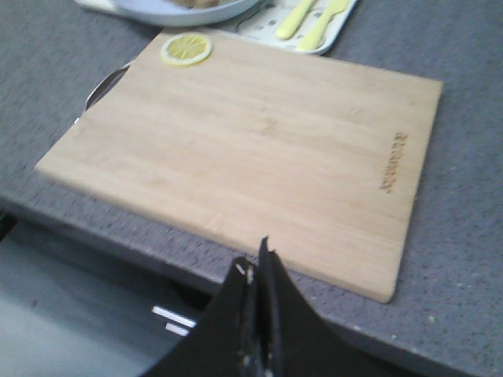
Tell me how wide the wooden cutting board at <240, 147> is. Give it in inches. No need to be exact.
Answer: About 13 in across.
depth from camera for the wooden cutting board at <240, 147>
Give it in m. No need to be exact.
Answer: About 0.36 m.
